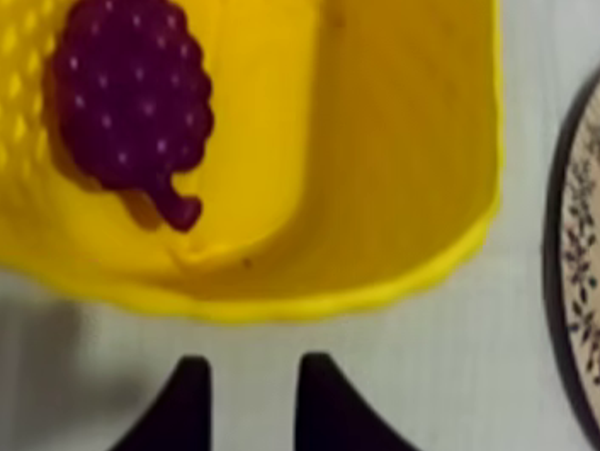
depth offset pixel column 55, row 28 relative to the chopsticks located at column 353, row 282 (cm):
Chopsticks not found.
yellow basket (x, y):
column 383, row 285
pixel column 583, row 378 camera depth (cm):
33
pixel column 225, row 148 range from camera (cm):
31
